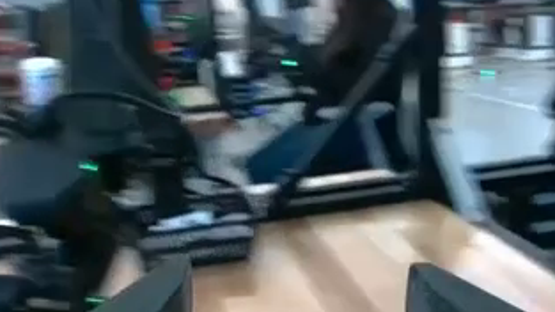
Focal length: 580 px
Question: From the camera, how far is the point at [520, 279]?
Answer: 57.3 centimetres

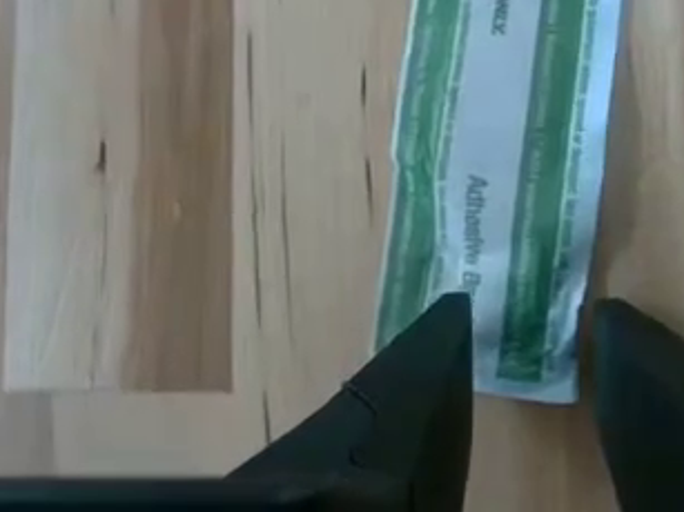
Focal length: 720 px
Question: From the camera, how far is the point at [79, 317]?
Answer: 13.8 centimetres

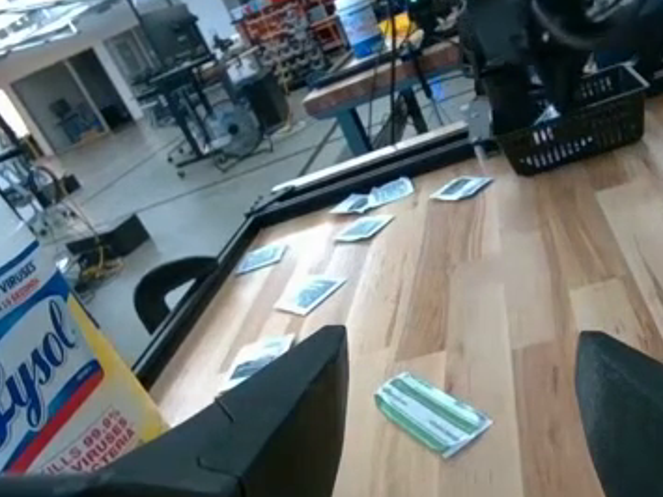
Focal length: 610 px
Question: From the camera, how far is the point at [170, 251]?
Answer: 341.6 centimetres

